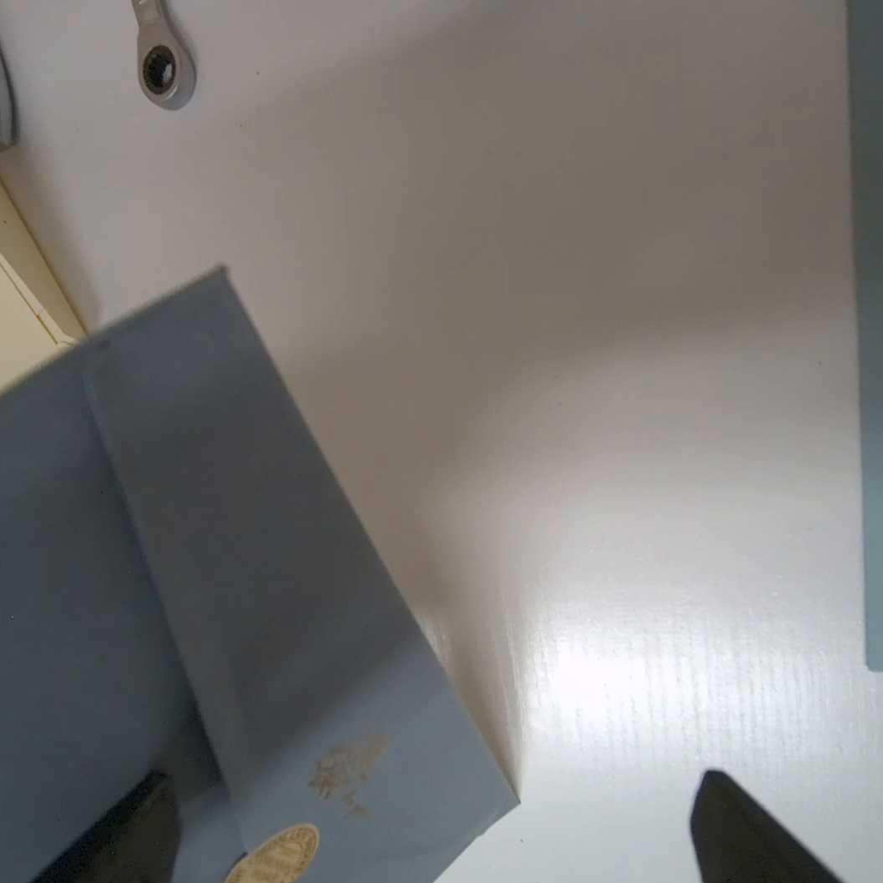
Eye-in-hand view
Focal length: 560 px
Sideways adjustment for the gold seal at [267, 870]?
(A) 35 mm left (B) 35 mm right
A
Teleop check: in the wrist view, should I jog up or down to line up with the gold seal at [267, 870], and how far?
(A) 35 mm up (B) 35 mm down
B
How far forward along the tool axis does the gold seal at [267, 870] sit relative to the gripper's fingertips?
11 mm
